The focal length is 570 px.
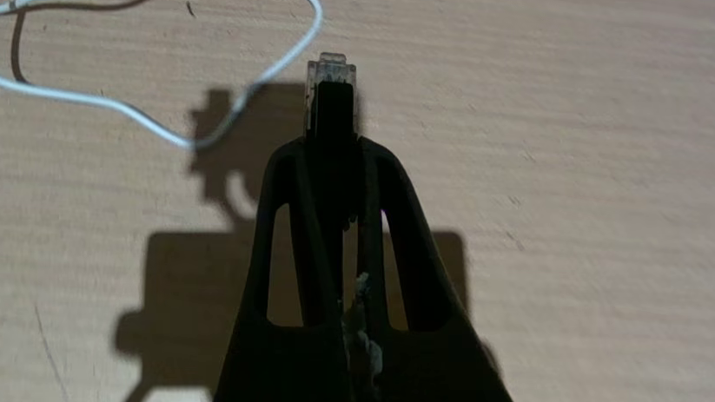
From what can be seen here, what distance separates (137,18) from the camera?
21.6cm

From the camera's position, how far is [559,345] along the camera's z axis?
20.0 centimetres

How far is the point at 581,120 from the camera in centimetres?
22.7

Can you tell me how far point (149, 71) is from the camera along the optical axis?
0.211 metres

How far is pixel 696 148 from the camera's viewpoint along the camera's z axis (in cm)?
22.9

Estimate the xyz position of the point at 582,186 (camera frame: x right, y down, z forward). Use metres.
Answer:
(0.081, -0.006, 0.219)

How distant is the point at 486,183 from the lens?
214 millimetres

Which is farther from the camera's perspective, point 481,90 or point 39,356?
point 481,90

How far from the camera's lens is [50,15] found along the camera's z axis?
0.211m

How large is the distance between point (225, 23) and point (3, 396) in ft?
0.518

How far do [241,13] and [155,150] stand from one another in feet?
0.223

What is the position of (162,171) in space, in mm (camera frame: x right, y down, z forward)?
(-73, -11, 200)

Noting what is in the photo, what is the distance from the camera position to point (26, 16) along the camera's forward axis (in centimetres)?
20.9

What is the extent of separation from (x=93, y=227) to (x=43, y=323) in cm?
3.6

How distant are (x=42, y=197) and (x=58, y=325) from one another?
4.7 cm

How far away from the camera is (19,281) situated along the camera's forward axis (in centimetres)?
18.2

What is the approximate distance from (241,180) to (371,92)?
6.2cm

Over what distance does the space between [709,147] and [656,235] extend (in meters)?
0.044

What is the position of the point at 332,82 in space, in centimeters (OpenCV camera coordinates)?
(-0.6, -2.5, 11.9)
